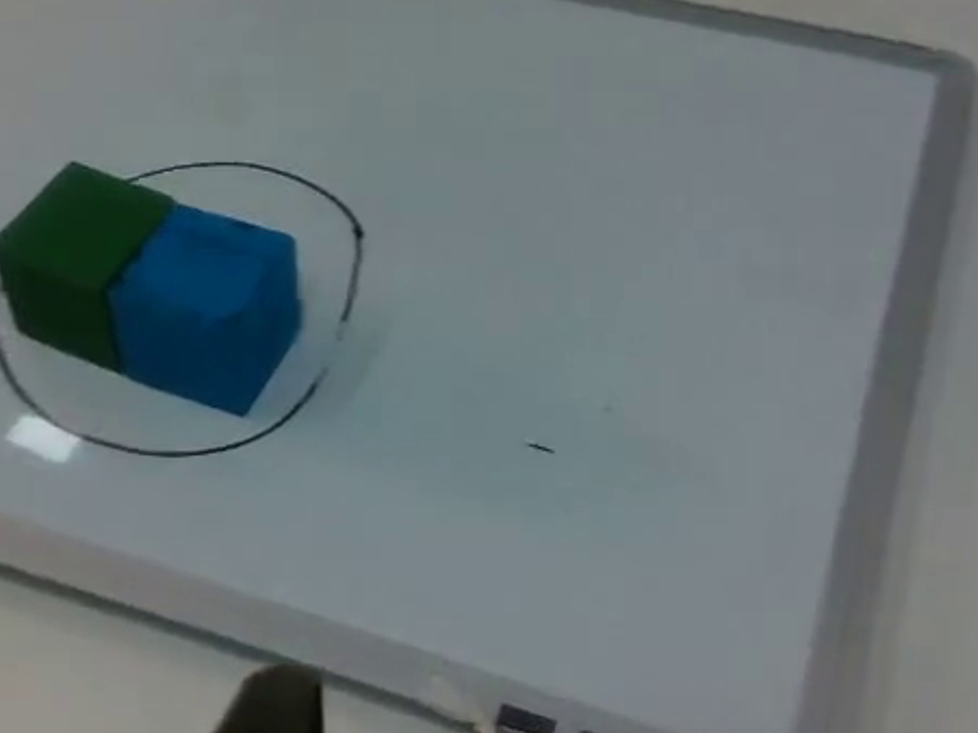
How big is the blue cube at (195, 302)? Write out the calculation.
True size ~ 7.1 cm
Opposite edges: (120, 277), (295, 336)
Apparent size = sqrt((295 - 120)**2 + (336 - 277)**2) = 185 px
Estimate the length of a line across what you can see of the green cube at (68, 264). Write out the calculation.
True size ~ 6.7 cm
Opposite edges: (43, 342), (99, 173)
Apparent size = sqrt((99 - 43)**2 + (342 - 173)**2) = 178 px
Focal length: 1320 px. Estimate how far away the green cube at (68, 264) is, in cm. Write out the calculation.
Distance = focal length * true size / apparent size = 1320 * 6.7 / 178 = 49.7 cm
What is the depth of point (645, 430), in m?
0.475
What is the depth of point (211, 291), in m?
0.455
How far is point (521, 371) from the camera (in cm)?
49.4
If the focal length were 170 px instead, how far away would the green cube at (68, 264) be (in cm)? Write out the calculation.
Distance = focal length * true size / apparent size = 170 * 6.7 / 178 = 6.4 cm
